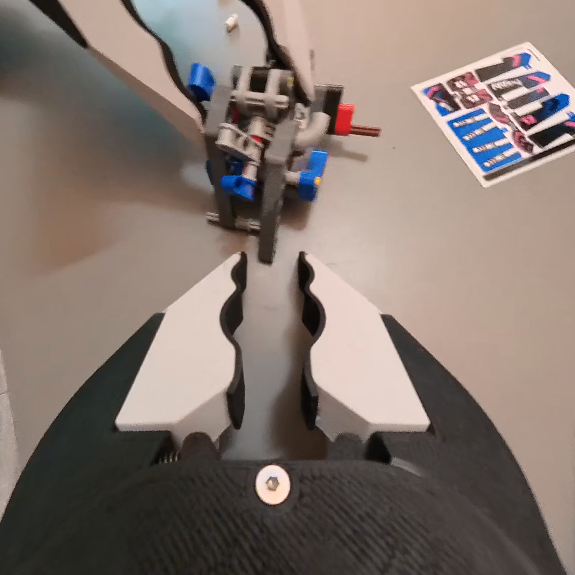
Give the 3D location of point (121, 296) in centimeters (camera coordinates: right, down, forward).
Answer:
(-8.9, 0.5, 15.2)

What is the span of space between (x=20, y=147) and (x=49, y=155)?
0.022 m

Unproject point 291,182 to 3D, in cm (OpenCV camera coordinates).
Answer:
(0.1, -4.9, 13.6)

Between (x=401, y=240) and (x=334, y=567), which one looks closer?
(x=334, y=567)

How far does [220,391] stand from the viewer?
0.069 metres

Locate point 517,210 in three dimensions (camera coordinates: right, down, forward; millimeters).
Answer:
(123, -42, 163)

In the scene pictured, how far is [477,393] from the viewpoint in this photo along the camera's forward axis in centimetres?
14.0

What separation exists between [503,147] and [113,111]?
0.790ft

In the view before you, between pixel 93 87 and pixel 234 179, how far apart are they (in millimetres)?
159

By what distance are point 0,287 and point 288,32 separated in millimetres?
192

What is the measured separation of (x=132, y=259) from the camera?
0.157 m

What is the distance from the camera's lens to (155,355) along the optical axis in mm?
77

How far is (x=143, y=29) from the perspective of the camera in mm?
101

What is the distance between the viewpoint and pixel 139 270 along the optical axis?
156 millimetres

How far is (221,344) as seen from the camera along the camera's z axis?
8.1 centimetres

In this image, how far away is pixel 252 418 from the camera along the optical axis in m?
0.137

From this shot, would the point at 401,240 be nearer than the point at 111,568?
No

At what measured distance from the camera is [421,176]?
0.556 feet

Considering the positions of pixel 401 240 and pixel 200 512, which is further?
pixel 401 240

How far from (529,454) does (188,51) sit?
0.298 m

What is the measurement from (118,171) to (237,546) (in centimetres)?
19.4
